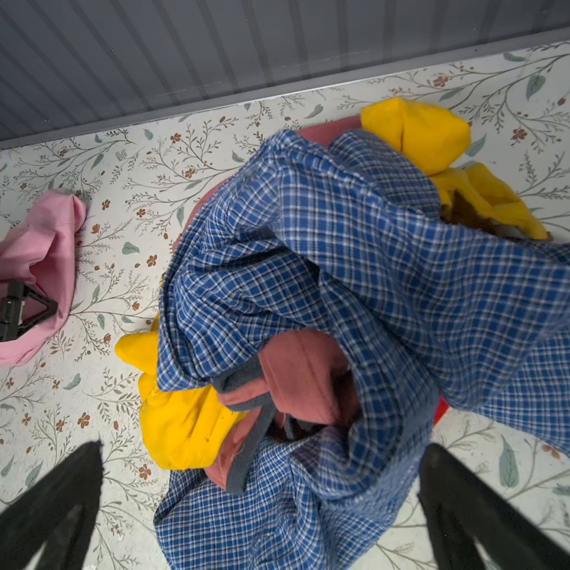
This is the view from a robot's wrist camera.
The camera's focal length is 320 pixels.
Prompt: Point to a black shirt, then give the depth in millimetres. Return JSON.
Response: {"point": null, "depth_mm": null}

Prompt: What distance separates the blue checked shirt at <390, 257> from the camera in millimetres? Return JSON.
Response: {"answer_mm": 141}

